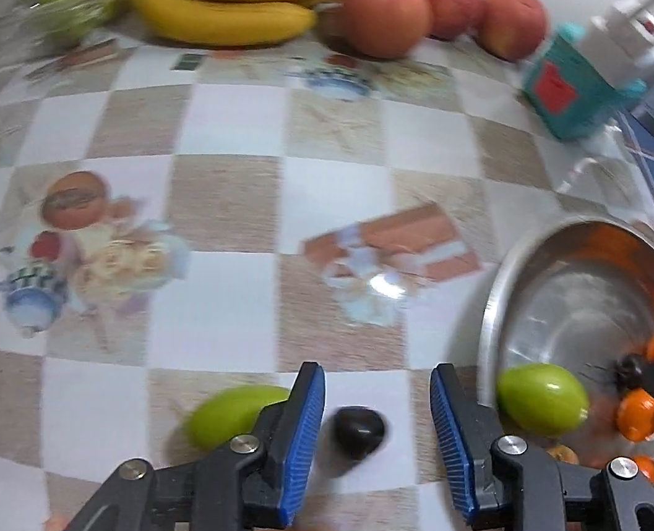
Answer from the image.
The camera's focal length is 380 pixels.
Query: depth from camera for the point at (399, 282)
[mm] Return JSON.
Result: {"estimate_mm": 203}
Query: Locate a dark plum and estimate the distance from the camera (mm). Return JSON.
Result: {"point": [359, 431], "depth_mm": 153}
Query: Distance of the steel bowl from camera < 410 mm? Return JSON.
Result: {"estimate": true}
